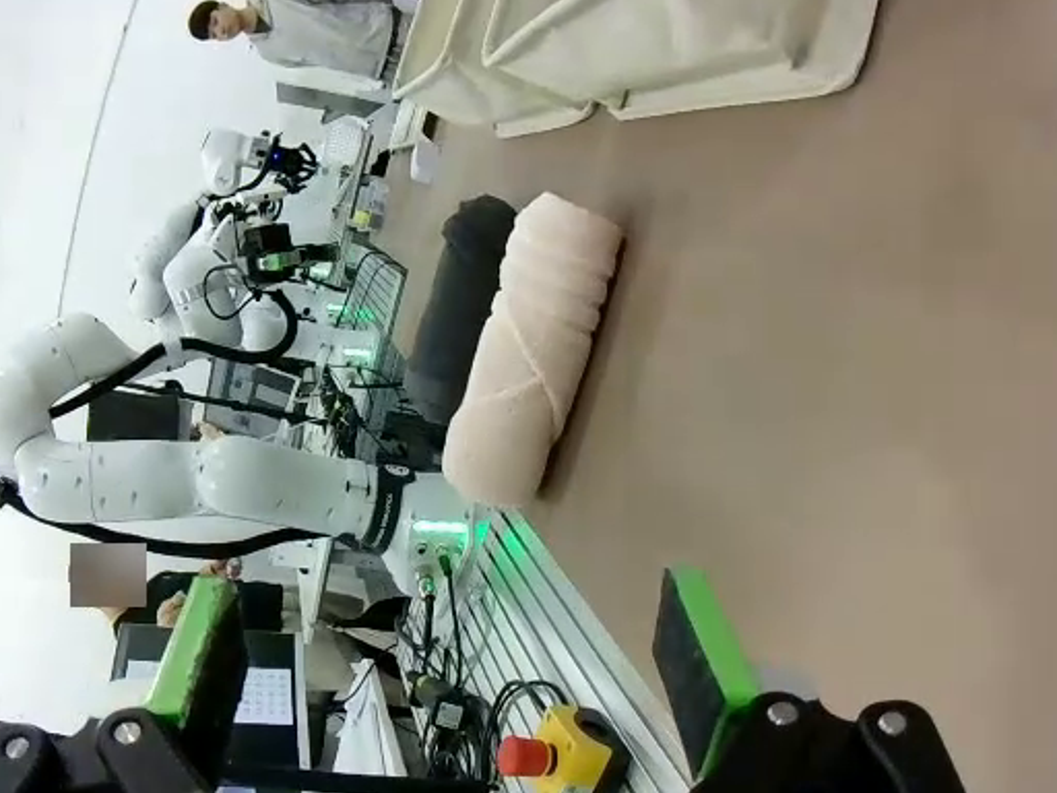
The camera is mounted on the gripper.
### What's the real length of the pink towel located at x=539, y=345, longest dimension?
about 0.217 m

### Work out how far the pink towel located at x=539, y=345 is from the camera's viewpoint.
about 0.498 m

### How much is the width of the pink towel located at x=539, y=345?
about 0.078 m

